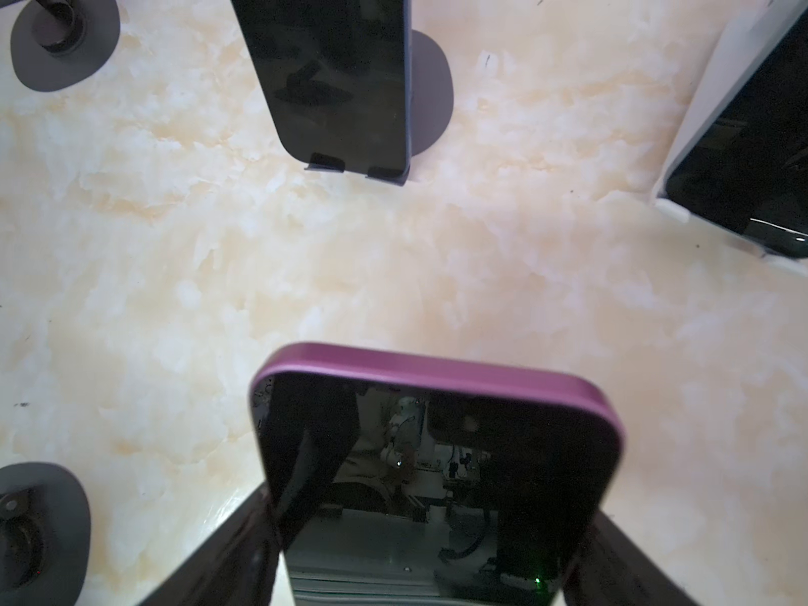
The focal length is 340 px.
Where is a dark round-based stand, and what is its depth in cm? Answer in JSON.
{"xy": [432, 102], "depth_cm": 20.1}
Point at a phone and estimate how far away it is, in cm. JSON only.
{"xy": [327, 49], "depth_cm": 13.6}
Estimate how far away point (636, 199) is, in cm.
18.1
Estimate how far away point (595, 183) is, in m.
0.184
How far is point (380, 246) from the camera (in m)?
0.191
